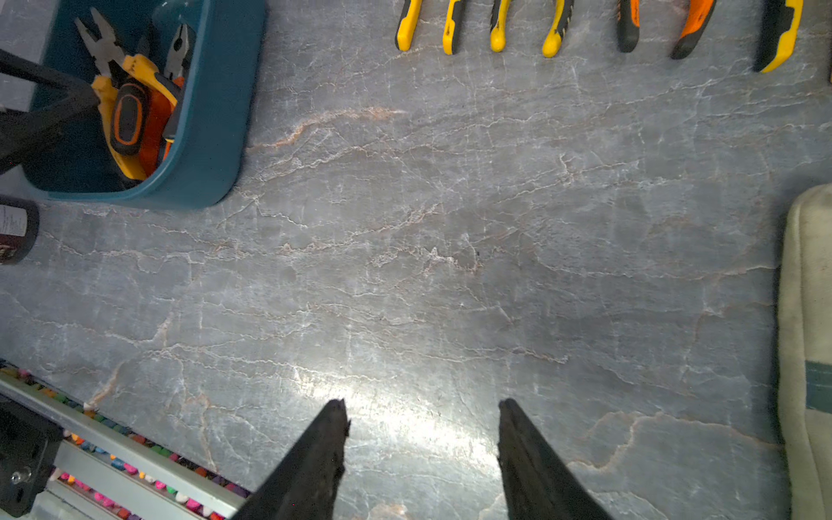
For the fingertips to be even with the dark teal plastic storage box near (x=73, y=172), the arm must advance 18.5 centimetres.
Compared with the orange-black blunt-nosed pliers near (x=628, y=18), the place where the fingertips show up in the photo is lower.
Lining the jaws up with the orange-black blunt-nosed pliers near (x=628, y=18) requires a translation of 14.3 centimetres right and 13.3 centimetres up.
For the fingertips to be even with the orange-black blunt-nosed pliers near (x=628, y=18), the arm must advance 18.5 centimetres.
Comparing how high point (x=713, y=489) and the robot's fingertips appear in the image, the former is lower.
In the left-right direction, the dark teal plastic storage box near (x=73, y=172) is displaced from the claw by 29.5 centimetres left.
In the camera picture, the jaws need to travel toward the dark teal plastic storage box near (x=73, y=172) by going up.
